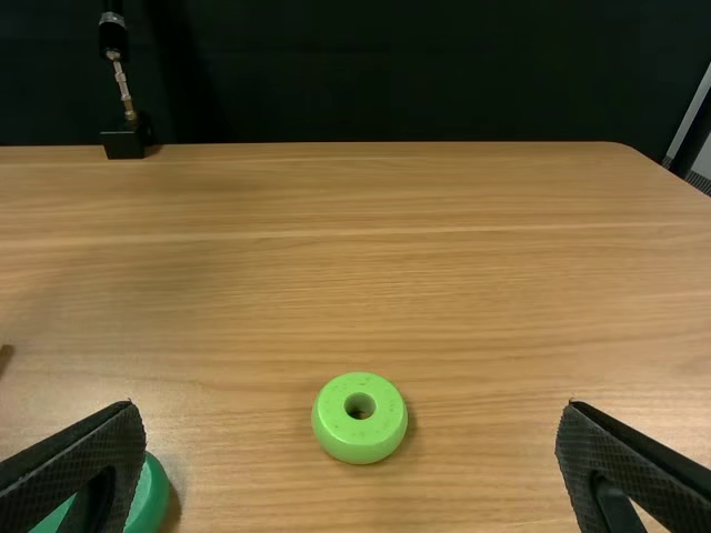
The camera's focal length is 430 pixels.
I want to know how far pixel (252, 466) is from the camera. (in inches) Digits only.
9.1
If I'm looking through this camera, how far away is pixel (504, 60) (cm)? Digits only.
67.9
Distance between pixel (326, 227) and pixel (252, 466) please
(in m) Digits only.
0.246
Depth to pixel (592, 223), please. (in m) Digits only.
0.445
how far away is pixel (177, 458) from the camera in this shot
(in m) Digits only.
0.234
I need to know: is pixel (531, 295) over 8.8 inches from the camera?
Yes
